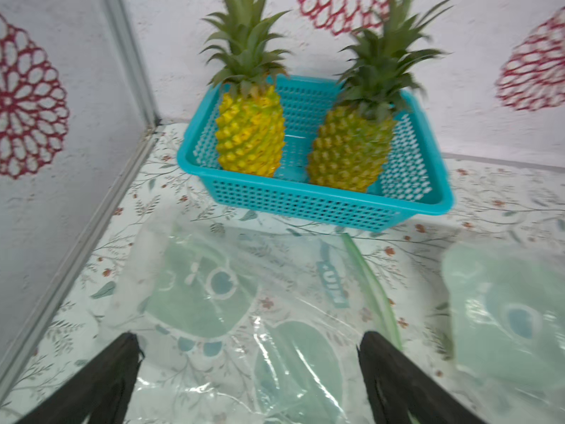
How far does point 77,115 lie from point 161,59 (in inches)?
7.05

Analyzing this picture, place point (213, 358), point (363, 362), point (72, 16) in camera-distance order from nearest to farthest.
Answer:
1. point (363, 362)
2. point (213, 358)
3. point (72, 16)

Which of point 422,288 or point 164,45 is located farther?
point 164,45

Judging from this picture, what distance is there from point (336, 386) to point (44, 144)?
0.49 metres

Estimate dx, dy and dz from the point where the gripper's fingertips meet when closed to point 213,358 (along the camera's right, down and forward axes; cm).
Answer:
(-6.9, 10.8, 17.2)

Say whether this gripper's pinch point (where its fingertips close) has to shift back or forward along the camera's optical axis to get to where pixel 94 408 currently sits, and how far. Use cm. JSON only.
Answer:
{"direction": "back", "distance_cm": 3.5}

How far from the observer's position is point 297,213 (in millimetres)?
366

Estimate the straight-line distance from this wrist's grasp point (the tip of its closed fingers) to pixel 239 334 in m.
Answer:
0.21

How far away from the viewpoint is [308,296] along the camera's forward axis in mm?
320

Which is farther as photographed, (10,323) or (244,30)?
(10,323)

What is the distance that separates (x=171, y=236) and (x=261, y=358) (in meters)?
0.20

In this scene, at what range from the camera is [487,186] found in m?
0.47

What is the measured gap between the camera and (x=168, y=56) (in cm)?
42.3

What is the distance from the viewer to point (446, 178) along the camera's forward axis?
0.32 metres

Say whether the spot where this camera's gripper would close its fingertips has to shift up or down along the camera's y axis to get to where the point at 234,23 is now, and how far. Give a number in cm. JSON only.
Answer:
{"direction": "up", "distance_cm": 23.3}

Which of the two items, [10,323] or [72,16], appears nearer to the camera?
[10,323]

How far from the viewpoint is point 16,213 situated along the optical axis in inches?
10.99

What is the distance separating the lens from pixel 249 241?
1.168 ft

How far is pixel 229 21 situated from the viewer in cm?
23.8

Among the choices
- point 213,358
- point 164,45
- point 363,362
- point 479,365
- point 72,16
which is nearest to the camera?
point 363,362

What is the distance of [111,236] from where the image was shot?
0.34 meters

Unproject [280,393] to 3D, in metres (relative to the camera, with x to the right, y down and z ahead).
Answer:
(-0.004, 0.183, 0.258)

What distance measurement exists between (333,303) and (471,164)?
1.294 feet

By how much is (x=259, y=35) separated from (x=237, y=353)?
33.8 centimetres

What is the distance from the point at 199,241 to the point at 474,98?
53.4cm

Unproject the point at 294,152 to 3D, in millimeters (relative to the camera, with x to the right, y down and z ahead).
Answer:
(20, -108, 466)

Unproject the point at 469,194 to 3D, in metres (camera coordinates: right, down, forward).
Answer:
(0.320, -0.029, 0.453)
